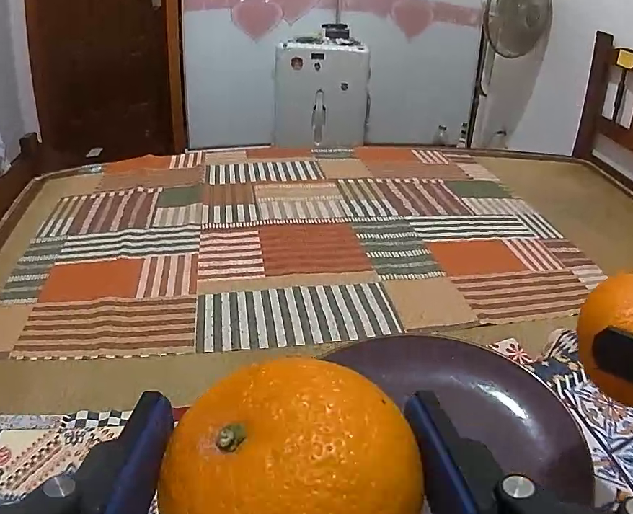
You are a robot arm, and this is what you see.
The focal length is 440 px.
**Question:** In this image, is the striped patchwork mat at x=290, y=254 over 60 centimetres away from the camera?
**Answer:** Yes.

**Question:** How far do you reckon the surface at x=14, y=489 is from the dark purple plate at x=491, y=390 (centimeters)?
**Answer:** approx 30.9 centimetres

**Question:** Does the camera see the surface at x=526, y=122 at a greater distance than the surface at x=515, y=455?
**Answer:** Yes.

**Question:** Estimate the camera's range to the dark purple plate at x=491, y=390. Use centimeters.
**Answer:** Somewhere near 26.5 centimetres.

